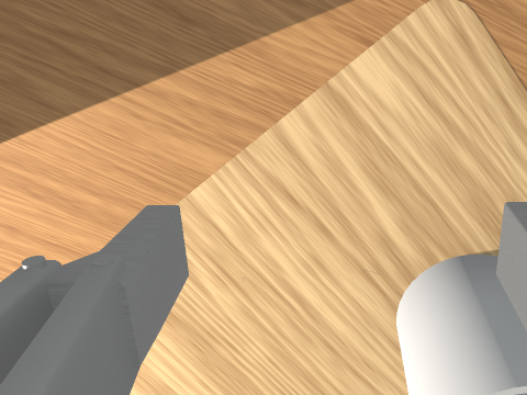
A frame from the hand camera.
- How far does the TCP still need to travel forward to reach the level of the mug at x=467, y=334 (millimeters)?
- 37 mm.
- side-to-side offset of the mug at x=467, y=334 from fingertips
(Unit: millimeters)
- Right: 50 mm.
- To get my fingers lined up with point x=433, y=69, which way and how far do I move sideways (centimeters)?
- Right: 3.8 cm.
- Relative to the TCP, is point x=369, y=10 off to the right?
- Yes.
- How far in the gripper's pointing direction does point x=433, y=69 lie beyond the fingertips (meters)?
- 0.091 m.
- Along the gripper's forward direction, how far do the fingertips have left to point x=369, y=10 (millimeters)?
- 91 mm.
